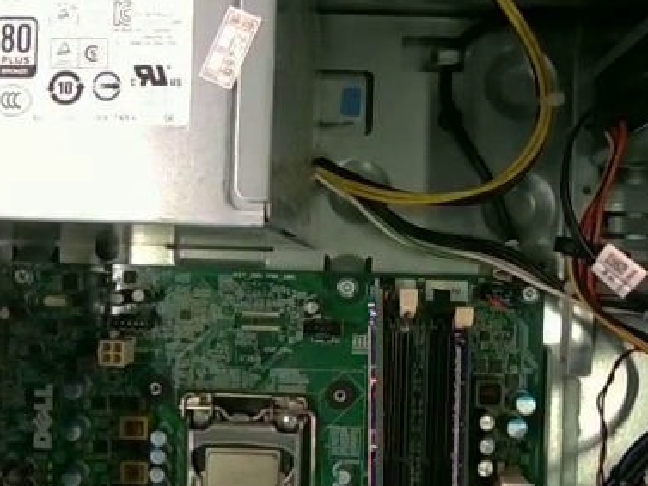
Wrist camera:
The surface at (x=201, y=485) lies at roughly 26.6 centimetres from the camera.
Between the surface at (x=279, y=416) and the surface at (x=229, y=184), the more distant from the lens is the surface at (x=279, y=416).
The estimated depth of the surface at (x=38, y=445) from the camera is 27.5 centimetres.
